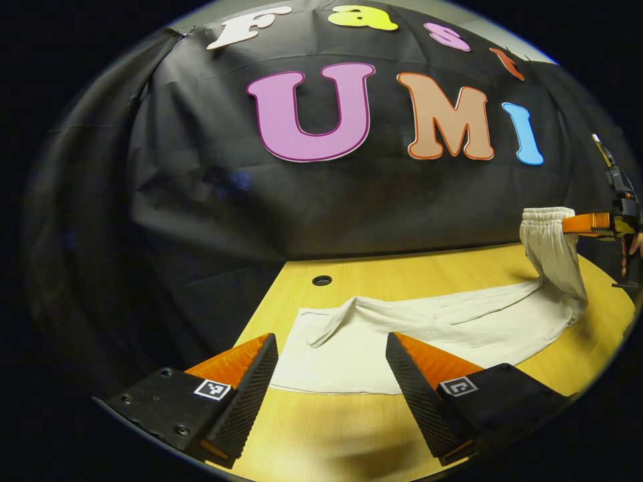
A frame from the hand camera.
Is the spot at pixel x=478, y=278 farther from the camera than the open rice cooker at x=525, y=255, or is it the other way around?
no open rice cooker visible
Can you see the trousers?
yes
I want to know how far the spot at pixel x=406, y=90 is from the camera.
38.2 cm
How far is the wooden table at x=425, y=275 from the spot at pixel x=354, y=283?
18.6 cm
